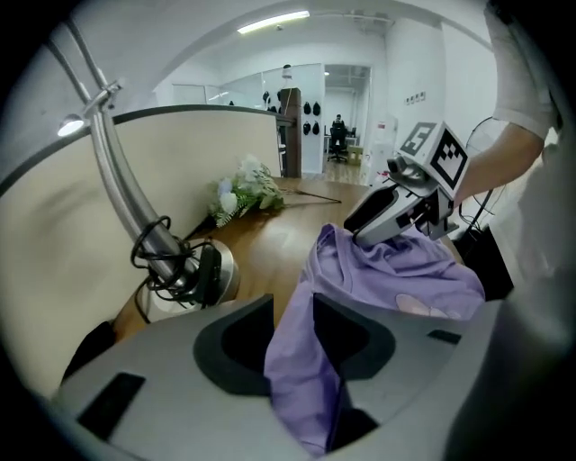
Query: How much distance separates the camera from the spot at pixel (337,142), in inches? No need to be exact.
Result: The depth is 144 inches.
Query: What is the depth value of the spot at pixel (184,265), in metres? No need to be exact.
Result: Depth: 0.13 metres.
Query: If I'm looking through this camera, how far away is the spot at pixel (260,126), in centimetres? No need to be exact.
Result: Depth: 44 centimetres.
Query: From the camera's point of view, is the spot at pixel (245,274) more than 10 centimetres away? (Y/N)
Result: Y
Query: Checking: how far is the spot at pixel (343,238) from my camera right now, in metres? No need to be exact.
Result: Depth: 0.19 metres.
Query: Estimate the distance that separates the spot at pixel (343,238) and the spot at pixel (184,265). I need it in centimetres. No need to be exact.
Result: Roughly 21 centimetres in a straight line.
